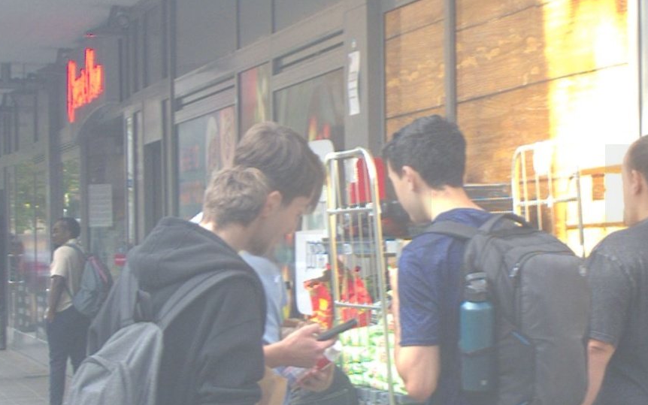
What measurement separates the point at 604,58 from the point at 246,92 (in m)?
7.93

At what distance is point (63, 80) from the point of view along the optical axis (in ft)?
92.0

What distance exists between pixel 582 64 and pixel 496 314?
3.53 meters

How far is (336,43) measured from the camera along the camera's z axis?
45.5ft

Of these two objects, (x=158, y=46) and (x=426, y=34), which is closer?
(x=426, y=34)

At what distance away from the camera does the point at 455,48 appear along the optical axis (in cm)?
1131

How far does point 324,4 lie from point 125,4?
23.5 feet

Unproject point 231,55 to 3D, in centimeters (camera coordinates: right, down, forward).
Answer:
(-63, -99, 1746)

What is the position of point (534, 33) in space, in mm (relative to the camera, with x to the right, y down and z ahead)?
(814, -654, 10098)

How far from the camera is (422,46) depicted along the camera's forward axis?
1197 cm

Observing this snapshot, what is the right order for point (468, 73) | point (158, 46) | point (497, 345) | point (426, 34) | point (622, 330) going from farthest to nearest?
point (158, 46)
point (426, 34)
point (468, 73)
point (622, 330)
point (497, 345)

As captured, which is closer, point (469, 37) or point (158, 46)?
point (469, 37)

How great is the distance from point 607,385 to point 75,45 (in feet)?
65.1

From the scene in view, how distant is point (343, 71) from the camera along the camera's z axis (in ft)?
44.7

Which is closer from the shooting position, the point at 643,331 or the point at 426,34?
the point at 643,331

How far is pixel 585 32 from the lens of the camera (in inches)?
372

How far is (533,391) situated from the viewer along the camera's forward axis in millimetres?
6016

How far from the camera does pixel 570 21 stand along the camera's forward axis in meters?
9.63

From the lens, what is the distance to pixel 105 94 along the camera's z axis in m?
24.0

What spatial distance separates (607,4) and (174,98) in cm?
1118

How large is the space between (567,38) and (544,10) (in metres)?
0.35

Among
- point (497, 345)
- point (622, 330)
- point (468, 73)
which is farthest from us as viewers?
point (468, 73)

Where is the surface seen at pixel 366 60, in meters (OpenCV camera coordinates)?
(0.21, -0.71, 12.99)
